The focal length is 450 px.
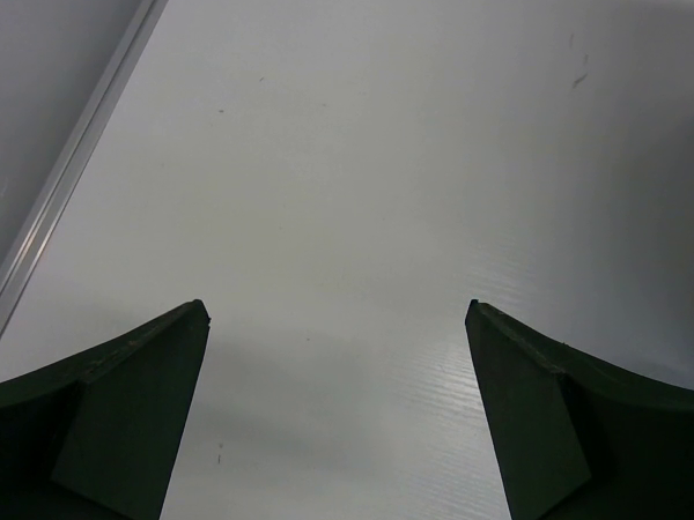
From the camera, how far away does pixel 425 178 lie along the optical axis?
1.091 feet

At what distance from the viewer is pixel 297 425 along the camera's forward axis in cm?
28.9

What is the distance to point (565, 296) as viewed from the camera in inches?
12.05

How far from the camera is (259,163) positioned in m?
0.339

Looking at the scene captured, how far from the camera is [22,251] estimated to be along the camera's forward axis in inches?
13.24

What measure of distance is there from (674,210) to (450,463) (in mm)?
241

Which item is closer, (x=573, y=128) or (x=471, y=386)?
(x=471, y=386)

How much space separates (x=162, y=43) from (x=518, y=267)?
33.3cm

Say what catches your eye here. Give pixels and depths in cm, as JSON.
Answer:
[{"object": "raised strip", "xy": [74, 175], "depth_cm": 34.9}]

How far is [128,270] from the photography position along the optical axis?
32.0 centimetres

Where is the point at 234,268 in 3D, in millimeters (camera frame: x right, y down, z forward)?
(-79, 6, 318)

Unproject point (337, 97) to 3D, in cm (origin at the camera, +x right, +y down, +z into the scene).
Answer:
(-0.8, -12.7, 35.3)

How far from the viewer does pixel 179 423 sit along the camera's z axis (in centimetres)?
12.8

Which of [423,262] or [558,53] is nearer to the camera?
[423,262]

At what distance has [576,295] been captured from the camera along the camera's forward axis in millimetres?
306

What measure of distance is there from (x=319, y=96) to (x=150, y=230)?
0.163 meters

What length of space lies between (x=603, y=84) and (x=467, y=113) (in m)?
0.113

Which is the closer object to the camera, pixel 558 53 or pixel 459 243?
pixel 459 243
